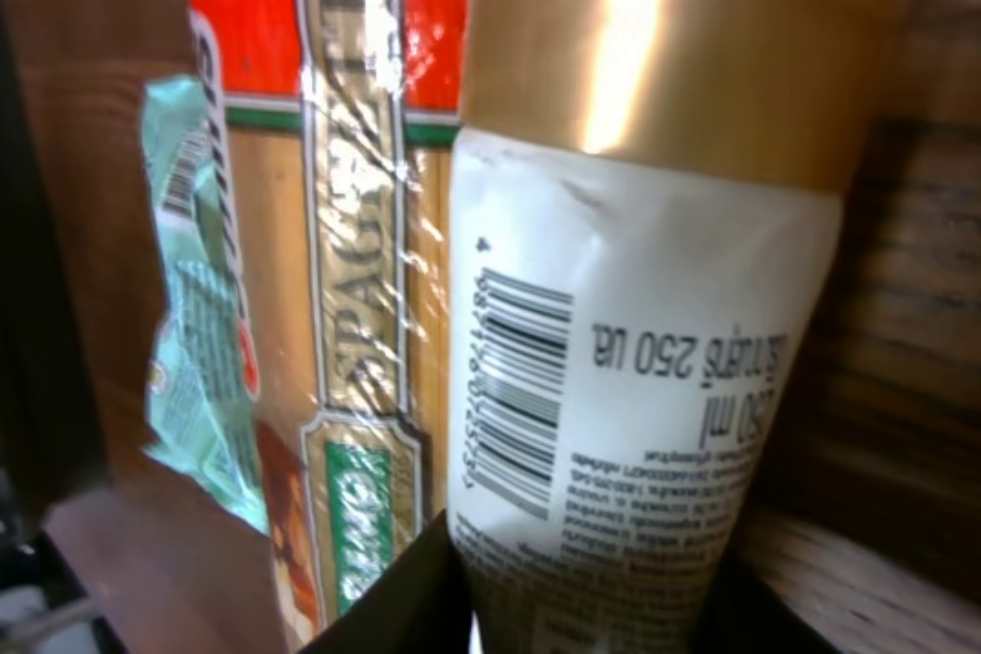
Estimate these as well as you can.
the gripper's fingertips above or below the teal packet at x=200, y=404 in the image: below
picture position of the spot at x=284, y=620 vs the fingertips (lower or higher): lower
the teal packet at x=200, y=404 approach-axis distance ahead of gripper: 68 mm
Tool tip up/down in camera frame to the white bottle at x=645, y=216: up
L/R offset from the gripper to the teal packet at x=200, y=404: left: 104 mm
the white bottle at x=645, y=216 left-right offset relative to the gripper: right: 7 mm
